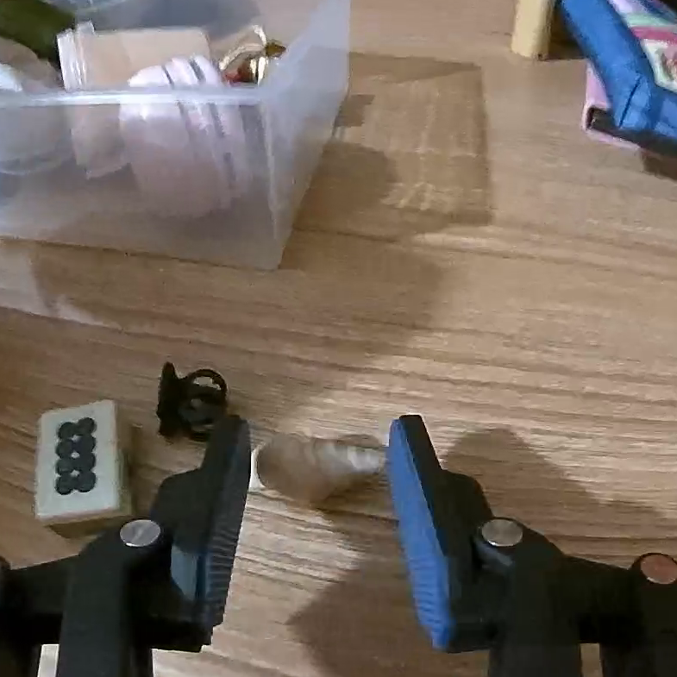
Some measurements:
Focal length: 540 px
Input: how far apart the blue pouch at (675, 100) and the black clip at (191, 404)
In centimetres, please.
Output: 22.5 cm.
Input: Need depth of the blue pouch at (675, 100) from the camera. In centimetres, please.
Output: 17.9 cm.
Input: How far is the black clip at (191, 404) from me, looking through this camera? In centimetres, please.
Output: 14.8 cm.
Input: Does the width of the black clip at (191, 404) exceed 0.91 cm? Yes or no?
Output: Yes.
